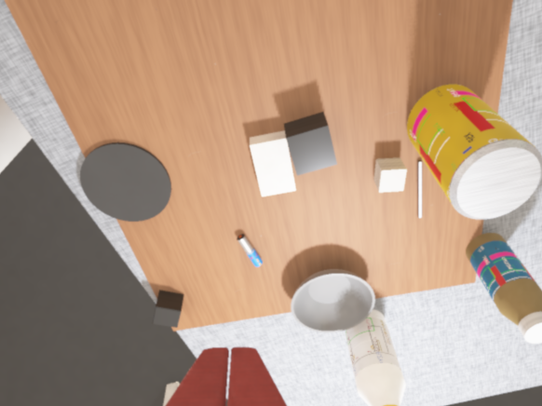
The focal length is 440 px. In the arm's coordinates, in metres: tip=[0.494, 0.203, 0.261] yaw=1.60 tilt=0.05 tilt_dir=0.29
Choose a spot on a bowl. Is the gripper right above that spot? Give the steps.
Bowl: at (332, 301)
Going straight down, the gripper lands at: (243, 44)
Error right in the image ≈ 0.099 m
Error up in the image ≈ -0.301 m
Image right, in the arm's axes = (cos(yaw), sin(yaw)) = (cos(1.60), sin(1.60)) = (-0.029, 1.000)
Image up, in the arm's axes = (-sin(yaw), cos(yaw)) = (-1.000, -0.029)
Move = error right × image right + error up × image up = 0.099 × (-0.029, 1.000) + (-0.301) × (-1.000, -0.029) = (0.298, 0.108) m
New position = tip + move = (0.494, 0.203) + (0.298, 0.108) = (0.792, 0.311) m
Length of the move = √(0.298² + 0.108²) = 0.317 m
Lined up (within 0.02 m)? 0.317 ≥ 0.02, so no
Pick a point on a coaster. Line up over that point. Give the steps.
Coaster: at (126, 182)
Going straight down, the gripper lands at: (243, 44)
Error right in the image ≈ -0.123 m
Error up in the image ≈ -0.124 m
Image right, in the arm's axes = (cos(yaw), sin(yaw)) = (cos(1.60), sin(1.60)) = (-0.029, 1.000)
Image up, in the arm's axes = (-sin(yaw), cos(yaw)) = (-1.000, -0.029)
Move = error right × image right + error up × image up = -0.123 × (-0.029, 1.000) + (-0.124) × (-1.000, -0.029) = (0.128, -0.119) m
New position = tip + move = (0.494, 0.203) + (0.128, -0.119) = (0.622, 0.084) m
Length of the move = √(0.128² + (-0.119)²) = 0.175 m
Lined up before the move (within 0.02 m)? 0.175 ≥ 0.02, so no
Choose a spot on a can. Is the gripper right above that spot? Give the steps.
Can: at (473, 153)
Going straight down, the gripper lands at: (243, 44)
Error right in the image ≈ 0.158 m
Error up in the image ≈ -0.043 m
Image right, in the arm's axes = (cos(yaw), sin(yaw)) = (cos(1.60), sin(1.60)) = (-0.029, 1.000)
Image up, in the arm's axes = (-sin(yaw), cos(yaw)) = (-1.000, -0.029)
Move = error right × image right + error up × image up = 0.158 × (-0.029, 1.000) + (-0.043) × (-1.000, -0.029) = (0.038, 0.159) m
New position = tip + move = (0.494, 0.203) + (0.038, 0.159) = (0.532, 0.362) m
Length of the move = √(0.038² + 0.159²) = 0.163 m
Lined up (within 0.02 m)? 0.163 ≥ 0.02, so no
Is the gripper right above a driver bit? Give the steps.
Driver bit: at (419, 188)
Going straight down, the gripper lands at: (243, 44)
Error right in the image ≈ 0.175 m
Error up in the image ≈ -0.139 m
Image right, in the arm's axes = (cos(yaw), sin(yaw)) = (cos(1.60), sin(1.60)) = (-0.029, 1.000)
Image up, in the arm's axes = (-sin(yaw), cos(yaw)) = (-1.000, -0.029)
Move = error right × image right + error up × image up = 0.175 × (-0.029, 1.000) + (-0.139) × (-1.000, -0.029) = (0.134, 0.179) m
New position = tip + move = (0.494, 0.203) + (0.134, 0.179) = (0.628, 0.382) m
Length of the move = √(0.134² + 0.179²) = 0.224 m
Lined up (within 0.02 m)? 0.224 ≥ 0.02, so no
